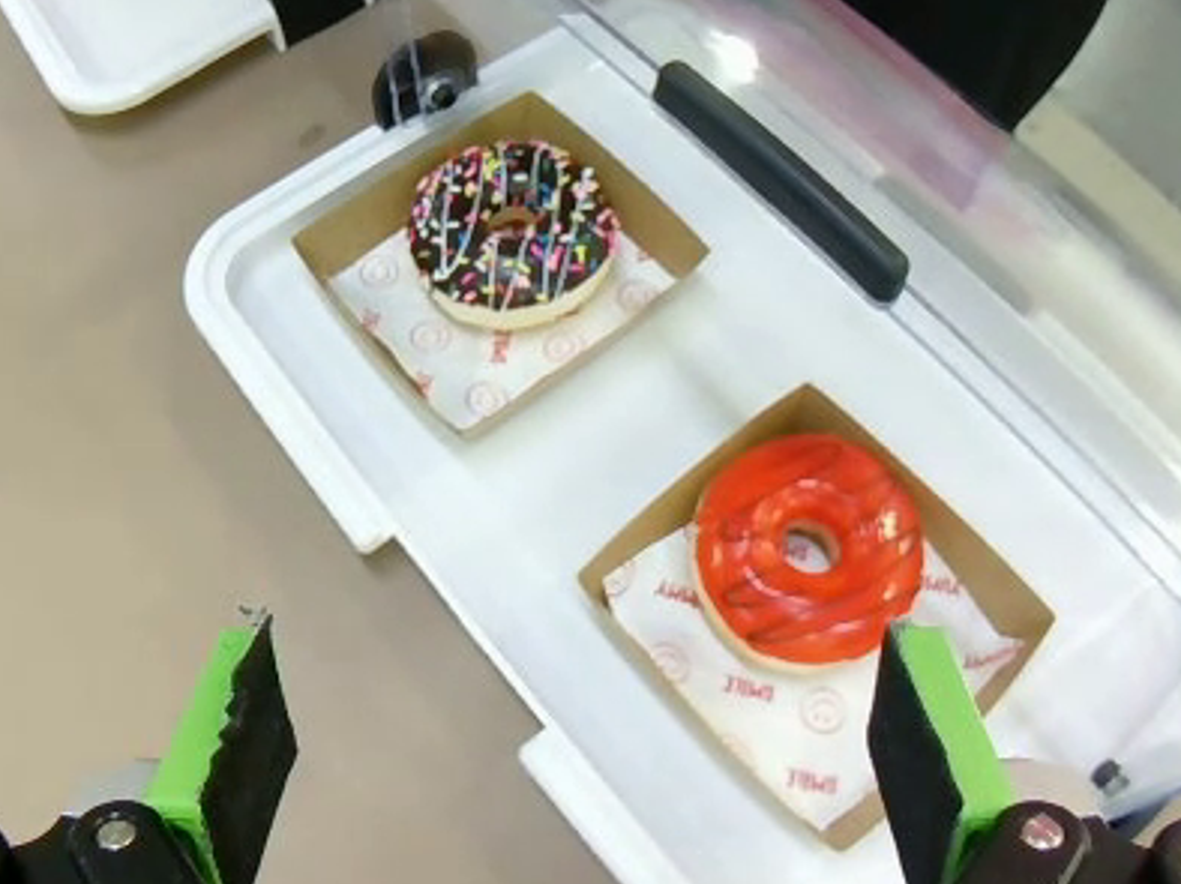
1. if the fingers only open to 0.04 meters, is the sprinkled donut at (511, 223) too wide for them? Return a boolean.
true
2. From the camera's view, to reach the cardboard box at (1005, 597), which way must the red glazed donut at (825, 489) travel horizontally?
right
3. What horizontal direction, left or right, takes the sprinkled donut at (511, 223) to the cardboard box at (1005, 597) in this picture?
right
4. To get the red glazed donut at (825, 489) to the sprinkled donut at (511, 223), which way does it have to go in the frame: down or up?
up
